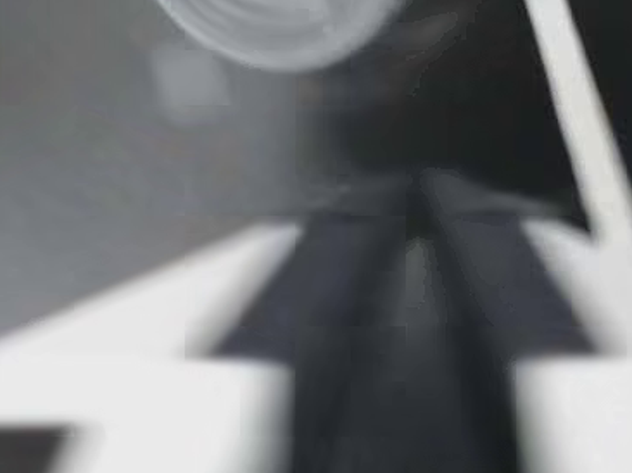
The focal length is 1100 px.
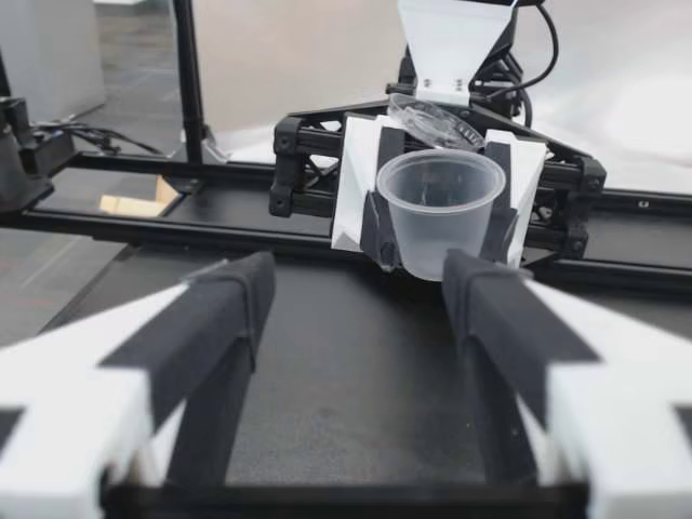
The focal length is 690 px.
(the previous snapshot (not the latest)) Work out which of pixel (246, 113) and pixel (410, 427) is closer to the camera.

pixel (410, 427)

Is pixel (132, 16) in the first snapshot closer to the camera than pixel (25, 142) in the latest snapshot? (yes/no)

yes

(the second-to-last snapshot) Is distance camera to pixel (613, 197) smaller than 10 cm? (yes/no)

no

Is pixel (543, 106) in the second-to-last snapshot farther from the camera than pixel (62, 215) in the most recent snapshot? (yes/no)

no

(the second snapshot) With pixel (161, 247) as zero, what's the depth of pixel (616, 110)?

about 13.0 cm

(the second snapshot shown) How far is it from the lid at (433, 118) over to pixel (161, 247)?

about 45.6 cm

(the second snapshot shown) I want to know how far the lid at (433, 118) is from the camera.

about 34.1 cm

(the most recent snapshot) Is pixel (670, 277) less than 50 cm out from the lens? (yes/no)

no

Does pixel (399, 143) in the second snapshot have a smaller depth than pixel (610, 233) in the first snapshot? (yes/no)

no

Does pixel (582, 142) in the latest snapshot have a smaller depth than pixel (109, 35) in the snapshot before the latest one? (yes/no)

no

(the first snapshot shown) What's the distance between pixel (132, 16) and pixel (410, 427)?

about 16.5 cm

